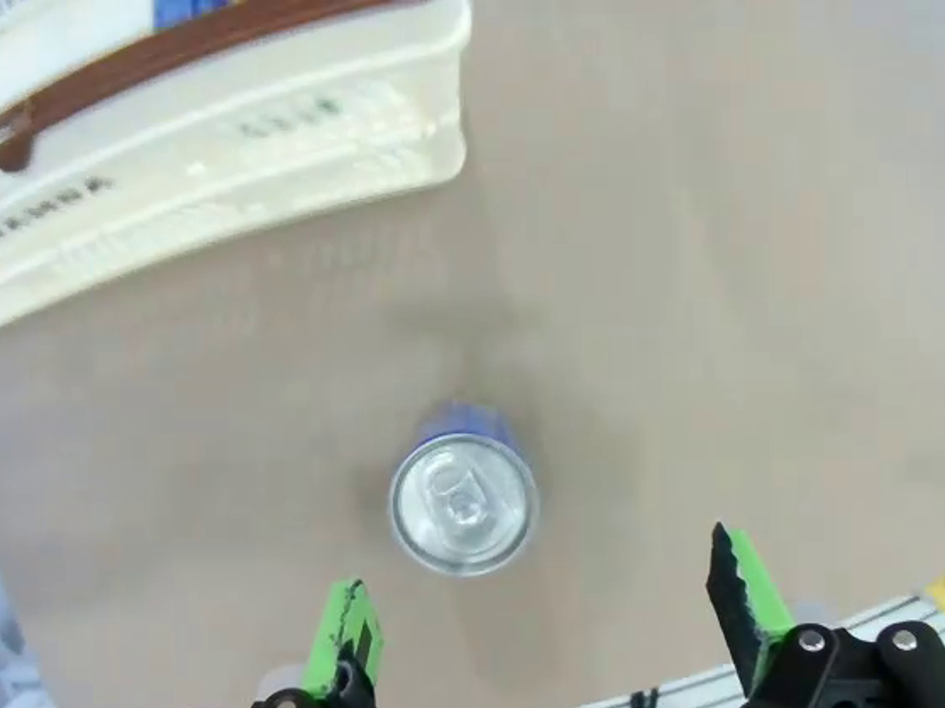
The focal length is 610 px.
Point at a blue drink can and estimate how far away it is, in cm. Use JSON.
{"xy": [463, 490], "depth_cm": 21.3}
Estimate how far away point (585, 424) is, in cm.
34.5
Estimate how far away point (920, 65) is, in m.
0.333
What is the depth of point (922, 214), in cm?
34.3
